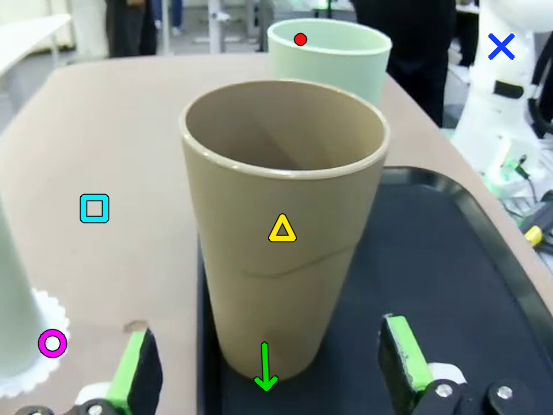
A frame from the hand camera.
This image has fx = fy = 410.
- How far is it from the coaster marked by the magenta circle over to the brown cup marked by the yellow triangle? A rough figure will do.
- 20 centimeters
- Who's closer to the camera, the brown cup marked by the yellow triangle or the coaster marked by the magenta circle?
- The brown cup
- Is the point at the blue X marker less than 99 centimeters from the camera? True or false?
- True
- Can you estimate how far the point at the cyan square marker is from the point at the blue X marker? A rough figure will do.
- 63 centimeters
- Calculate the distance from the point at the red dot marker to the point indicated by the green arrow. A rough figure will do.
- 25 centimeters
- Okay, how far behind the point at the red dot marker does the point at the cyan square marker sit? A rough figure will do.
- 6 centimeters
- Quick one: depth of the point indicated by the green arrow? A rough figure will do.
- 23 centimeters
